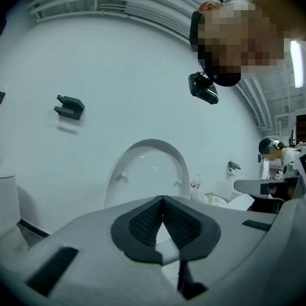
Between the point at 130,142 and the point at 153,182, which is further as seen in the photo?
the point at 130,142

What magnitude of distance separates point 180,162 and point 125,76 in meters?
0.713

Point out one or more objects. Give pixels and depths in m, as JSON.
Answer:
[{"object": "raised lid", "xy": [149, 170], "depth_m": 0.364}]

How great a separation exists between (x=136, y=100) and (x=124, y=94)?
0.306ft

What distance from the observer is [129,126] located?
56.4cm

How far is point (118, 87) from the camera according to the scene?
530mm

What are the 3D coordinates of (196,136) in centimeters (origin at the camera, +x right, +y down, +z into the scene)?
(39.2, -14.8, 74.6)

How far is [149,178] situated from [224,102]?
4.589 ft

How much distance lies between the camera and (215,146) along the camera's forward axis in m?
0.838

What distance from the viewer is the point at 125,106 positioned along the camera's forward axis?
553 mm

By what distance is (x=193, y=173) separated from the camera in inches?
25.84

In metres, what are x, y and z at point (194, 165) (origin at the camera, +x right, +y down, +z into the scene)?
(0.360, 0.109, 0.734)

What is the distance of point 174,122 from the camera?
0.670 metres

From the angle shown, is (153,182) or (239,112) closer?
(153,182)

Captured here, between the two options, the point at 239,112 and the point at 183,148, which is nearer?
the point at 183,148

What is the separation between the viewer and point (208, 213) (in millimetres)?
61

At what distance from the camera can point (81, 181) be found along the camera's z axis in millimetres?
468

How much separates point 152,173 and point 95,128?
1.432ft
